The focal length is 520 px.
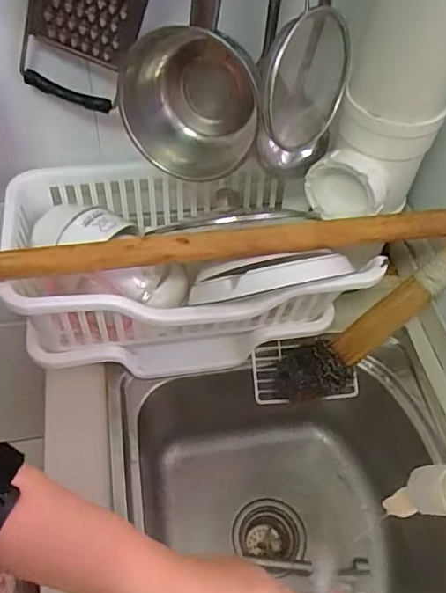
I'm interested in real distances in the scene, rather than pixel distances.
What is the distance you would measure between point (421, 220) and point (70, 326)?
454mm

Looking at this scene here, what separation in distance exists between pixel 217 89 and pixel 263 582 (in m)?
0.477

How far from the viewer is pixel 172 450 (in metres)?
0.835

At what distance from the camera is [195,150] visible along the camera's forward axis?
59.4cm

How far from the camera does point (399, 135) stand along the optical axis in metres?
0.575

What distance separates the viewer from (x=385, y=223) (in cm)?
57.8

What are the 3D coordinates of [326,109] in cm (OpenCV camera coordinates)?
(11.4, -20.6, 57.3)

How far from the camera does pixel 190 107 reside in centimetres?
59.5

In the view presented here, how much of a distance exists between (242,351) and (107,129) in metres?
0.348

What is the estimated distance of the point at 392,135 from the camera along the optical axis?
576 millimetres

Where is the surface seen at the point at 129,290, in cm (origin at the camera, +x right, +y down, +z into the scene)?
(-11.3, -0.7, 62.9)

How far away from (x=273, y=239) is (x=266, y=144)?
0.383 ft

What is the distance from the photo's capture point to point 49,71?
1.953 feet

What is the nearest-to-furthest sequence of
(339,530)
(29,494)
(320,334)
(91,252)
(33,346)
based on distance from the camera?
(29,494) → (91,252) → (33,346) → (320,334) → (339,530)

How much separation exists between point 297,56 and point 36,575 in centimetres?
52.0

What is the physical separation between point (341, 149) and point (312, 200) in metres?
0.078

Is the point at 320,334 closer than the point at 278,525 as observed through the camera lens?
Yes

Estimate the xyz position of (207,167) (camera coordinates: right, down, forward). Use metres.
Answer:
(-0.018, -0.147, 0.595)

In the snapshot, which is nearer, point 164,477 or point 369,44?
point 369,44

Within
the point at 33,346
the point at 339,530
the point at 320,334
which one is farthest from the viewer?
the point at 339,530

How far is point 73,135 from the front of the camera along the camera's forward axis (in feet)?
2.286

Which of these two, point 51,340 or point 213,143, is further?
point 51,340

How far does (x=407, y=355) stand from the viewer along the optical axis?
2.421ft
